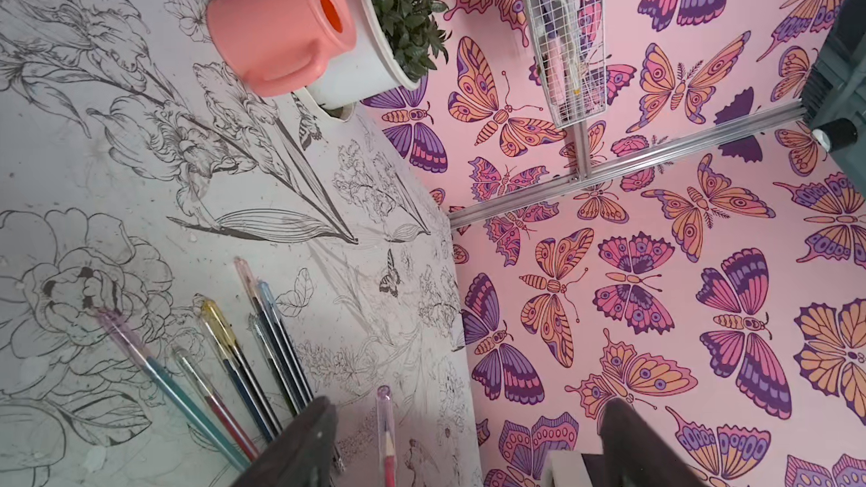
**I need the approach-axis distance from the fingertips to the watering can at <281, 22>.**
Roughly 34.7 centimeters ahead of the tips.

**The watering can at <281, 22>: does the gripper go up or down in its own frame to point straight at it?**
It's up.

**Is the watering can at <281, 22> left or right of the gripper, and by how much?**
Should be 18.9 centimeters left.

